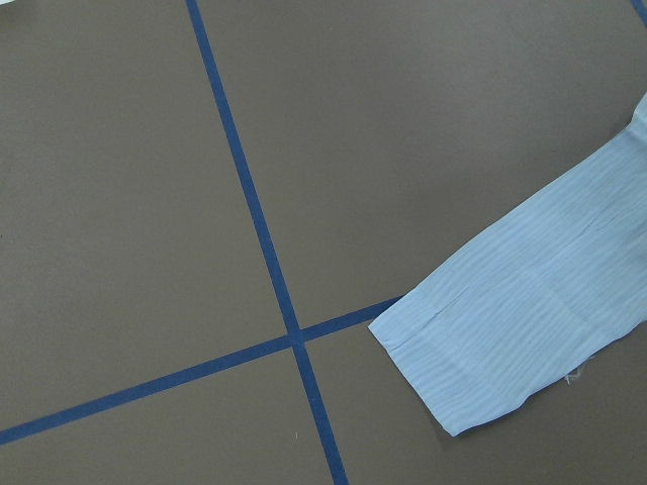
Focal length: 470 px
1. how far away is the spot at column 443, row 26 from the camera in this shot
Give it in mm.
435 millimeters
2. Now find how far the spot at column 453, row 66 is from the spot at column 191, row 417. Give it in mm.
368 millimeters
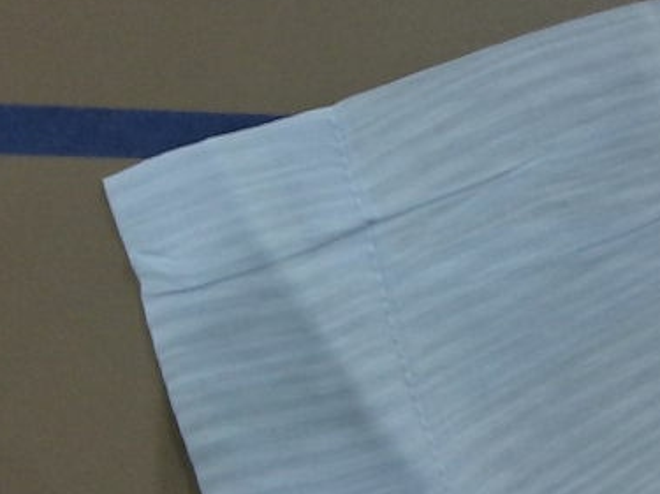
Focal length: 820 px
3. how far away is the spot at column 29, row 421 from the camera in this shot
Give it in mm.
156 millimeters
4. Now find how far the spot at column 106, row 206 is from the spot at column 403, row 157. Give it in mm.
61 millimeters
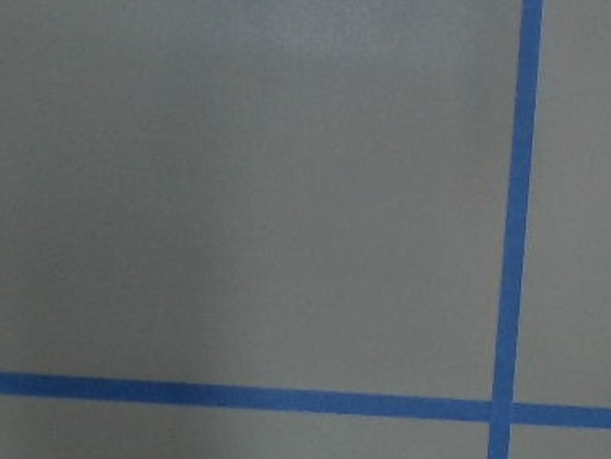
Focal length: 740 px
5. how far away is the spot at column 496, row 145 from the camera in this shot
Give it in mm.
338 millimeters
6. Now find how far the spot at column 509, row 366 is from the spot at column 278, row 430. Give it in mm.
109 millimeters
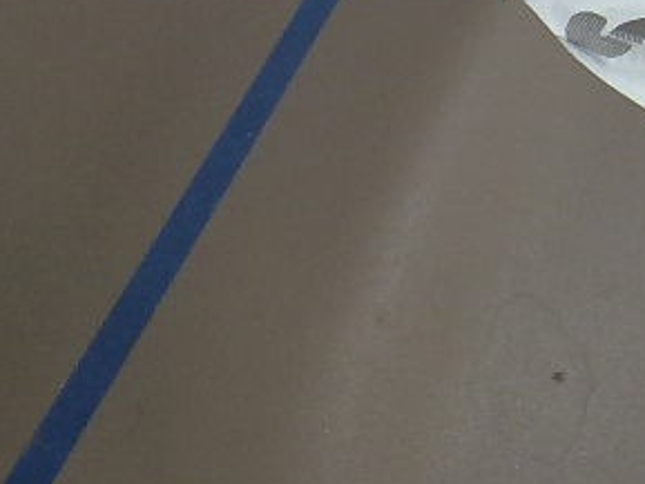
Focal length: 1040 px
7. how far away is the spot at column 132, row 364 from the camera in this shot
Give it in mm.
268 millimeters
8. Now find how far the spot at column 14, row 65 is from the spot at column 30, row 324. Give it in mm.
77 millimeters
